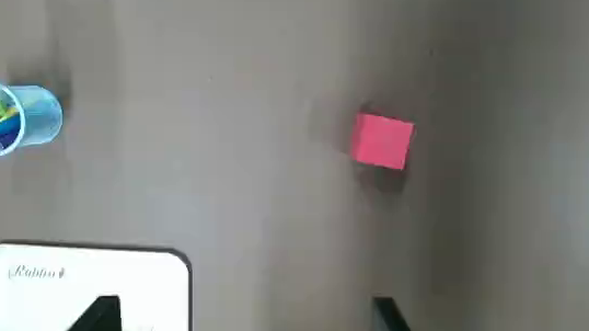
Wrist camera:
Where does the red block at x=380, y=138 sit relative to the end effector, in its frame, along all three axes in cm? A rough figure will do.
14 right; 4 up; 39 forward

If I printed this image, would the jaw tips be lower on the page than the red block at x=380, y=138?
yes

